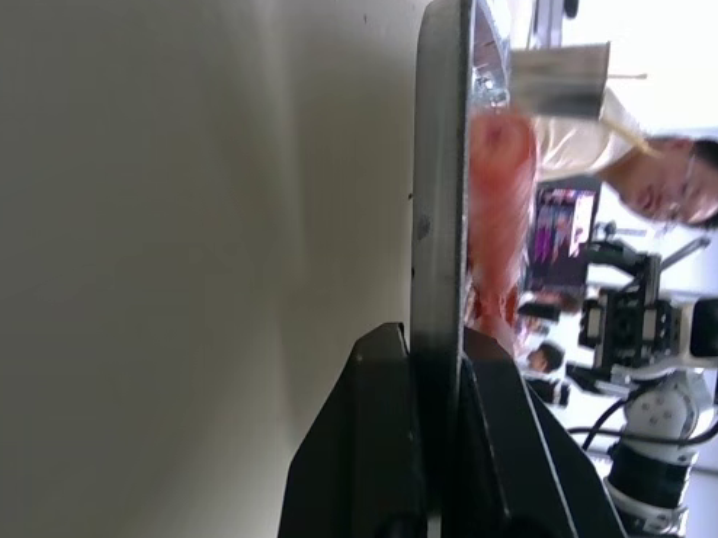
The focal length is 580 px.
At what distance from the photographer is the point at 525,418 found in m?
0.065

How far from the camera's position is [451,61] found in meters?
0.075

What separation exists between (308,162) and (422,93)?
38mm

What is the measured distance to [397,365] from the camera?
0.241ft

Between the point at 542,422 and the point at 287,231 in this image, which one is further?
the point at 287,231

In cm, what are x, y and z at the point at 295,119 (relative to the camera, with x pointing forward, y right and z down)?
(10.6, -1.1, -2.7)

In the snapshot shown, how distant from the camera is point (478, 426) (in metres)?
0.065

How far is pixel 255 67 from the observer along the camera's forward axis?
94 mm

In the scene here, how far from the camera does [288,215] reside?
10.6 cm

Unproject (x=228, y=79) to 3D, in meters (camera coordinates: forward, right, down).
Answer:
(0.089, -0.020, -0.029)

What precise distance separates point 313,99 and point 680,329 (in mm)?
360

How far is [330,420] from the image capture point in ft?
0.227

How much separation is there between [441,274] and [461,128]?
0.060 feet

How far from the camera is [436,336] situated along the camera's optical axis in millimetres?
73

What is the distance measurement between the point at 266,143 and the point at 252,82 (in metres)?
0.010

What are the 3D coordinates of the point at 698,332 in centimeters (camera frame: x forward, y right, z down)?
(37.3, 22.7, 4.2)

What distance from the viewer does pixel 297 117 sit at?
4.19 inches
